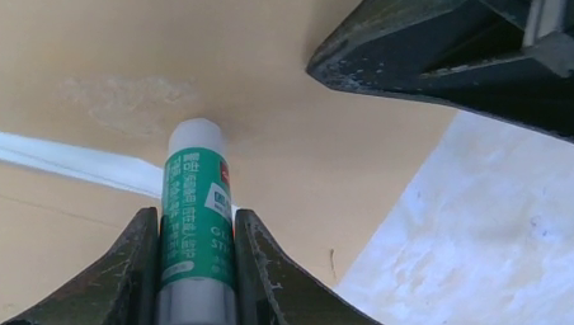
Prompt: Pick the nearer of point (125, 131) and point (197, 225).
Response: point (197, 225)

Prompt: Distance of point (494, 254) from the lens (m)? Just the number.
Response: 0.283

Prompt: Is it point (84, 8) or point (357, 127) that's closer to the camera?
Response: point (84, 8)

